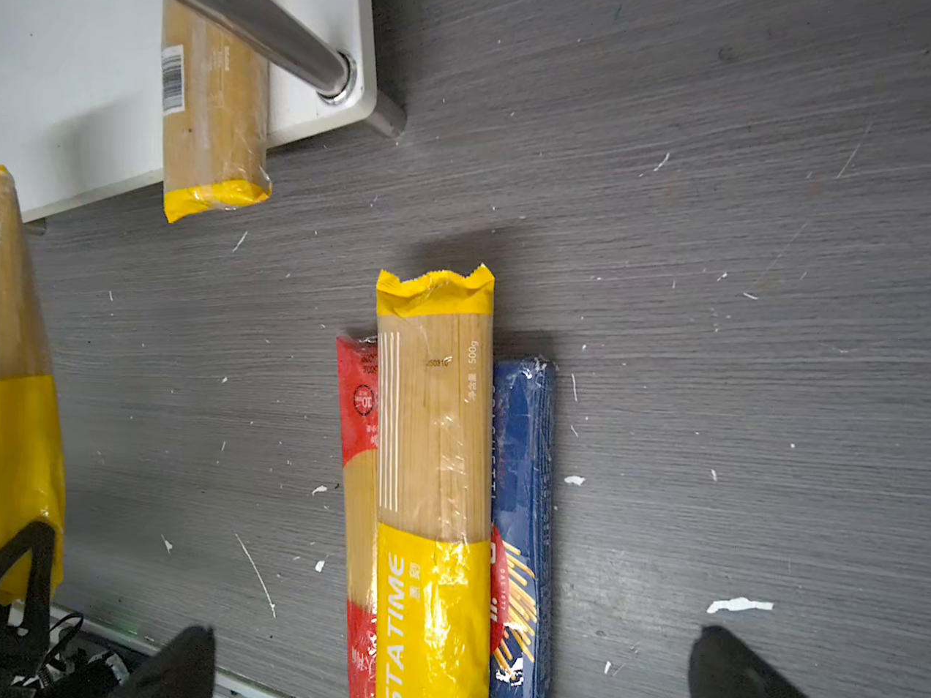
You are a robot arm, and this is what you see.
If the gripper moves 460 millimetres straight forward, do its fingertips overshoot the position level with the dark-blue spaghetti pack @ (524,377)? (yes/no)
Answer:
Yes
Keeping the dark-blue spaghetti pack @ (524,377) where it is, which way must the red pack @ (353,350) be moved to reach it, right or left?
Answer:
right
